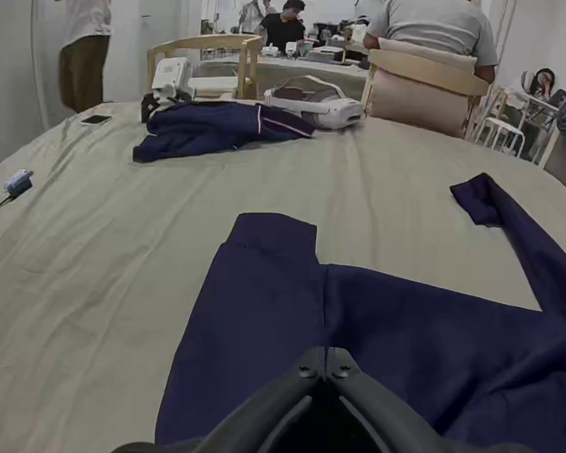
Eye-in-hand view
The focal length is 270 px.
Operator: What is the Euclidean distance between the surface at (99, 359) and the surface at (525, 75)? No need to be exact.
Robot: ~368 centimetres
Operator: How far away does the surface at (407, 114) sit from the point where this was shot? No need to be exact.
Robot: ~102 centimetres
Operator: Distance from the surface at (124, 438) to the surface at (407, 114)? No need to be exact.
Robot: ~126 centimetres
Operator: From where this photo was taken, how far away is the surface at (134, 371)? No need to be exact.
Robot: ~20 centimetres
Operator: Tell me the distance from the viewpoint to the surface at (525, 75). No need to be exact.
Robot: ~187 centimetres
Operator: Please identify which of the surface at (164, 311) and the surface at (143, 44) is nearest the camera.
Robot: the surface at (164, 311)
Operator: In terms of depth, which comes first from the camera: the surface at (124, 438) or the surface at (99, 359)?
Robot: the surface at (124, 438)
